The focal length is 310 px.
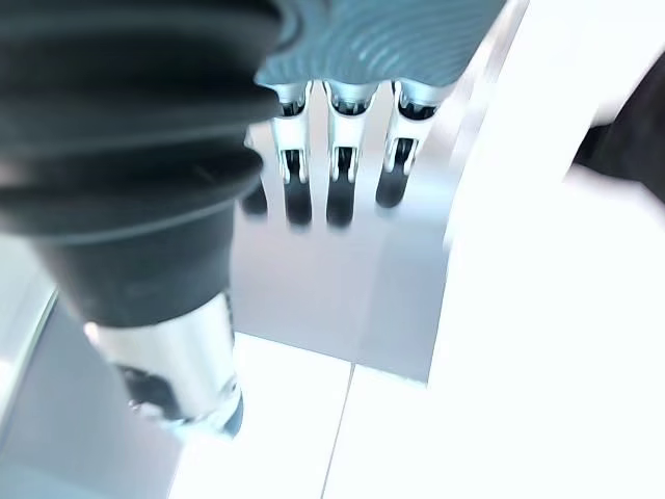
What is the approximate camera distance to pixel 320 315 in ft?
3.166

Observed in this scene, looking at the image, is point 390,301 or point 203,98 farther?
point 390,301

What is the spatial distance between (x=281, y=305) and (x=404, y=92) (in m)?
0.925

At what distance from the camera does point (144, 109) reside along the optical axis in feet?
0.165

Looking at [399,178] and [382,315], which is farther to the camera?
[382,315]

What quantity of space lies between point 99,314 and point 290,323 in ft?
3.011

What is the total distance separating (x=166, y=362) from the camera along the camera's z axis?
3.33 inches

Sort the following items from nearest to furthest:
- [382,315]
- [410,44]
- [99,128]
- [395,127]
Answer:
[99,128]
[410,44]
[395,127]
[382,315]

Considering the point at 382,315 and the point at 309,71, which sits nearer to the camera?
the point at 309,71

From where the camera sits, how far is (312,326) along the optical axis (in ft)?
3.148

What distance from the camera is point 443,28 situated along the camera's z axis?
6.8cm

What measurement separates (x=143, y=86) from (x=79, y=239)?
30 mm

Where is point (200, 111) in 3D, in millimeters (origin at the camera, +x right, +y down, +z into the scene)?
(-22, -27, 55)

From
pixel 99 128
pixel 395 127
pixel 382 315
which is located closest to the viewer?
pixel 99 128

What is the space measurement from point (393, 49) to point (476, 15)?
18 mm

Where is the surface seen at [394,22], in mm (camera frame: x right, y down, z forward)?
(15, -50, 65)

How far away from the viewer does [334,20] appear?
0.204 ft

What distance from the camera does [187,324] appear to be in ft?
0.264

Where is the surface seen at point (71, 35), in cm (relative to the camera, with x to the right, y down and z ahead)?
(-3.5, -3.1, 4.2)

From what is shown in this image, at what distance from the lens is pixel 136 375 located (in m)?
0.087

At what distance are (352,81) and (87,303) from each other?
0.082m

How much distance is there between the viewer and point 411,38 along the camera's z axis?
7.0 centimetres
